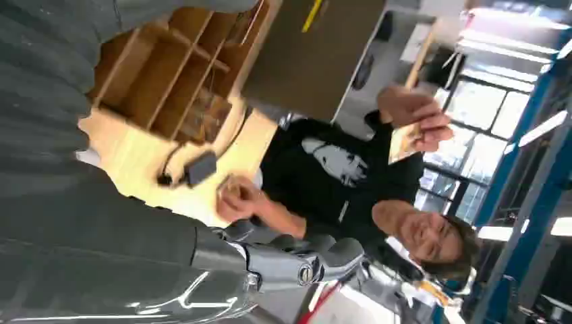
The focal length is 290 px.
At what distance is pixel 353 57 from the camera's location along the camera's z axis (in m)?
0.47

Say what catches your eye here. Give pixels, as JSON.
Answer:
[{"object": "sensor", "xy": [201, 167]}]
